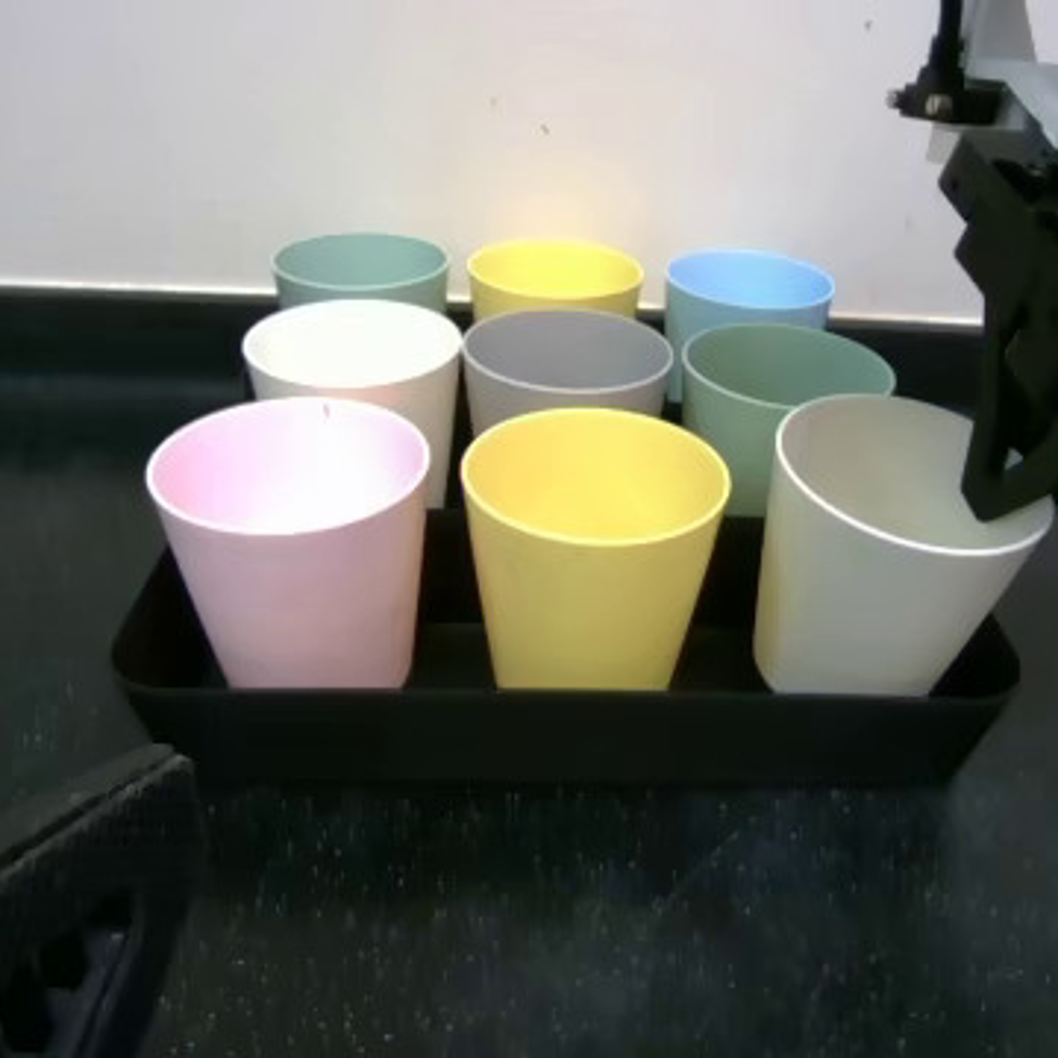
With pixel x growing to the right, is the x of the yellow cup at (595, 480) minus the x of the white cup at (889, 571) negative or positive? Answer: negative
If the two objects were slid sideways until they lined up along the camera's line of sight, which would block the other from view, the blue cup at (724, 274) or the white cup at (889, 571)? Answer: the white cup
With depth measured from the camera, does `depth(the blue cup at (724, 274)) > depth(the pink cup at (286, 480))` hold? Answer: yes
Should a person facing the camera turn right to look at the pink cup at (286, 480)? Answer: yes
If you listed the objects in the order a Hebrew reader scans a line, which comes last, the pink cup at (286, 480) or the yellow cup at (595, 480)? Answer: the pink cup
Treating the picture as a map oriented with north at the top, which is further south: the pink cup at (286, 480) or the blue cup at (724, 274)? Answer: the pink cup
